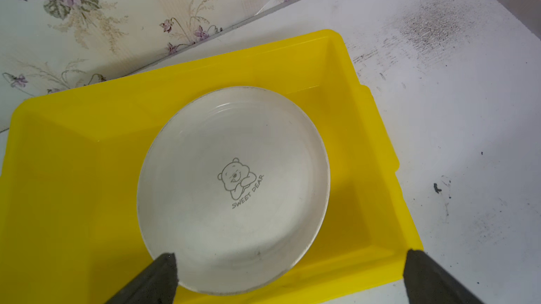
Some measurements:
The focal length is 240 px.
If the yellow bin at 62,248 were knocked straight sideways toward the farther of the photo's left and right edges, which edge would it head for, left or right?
right
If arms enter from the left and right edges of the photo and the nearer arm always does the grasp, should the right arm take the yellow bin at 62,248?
no
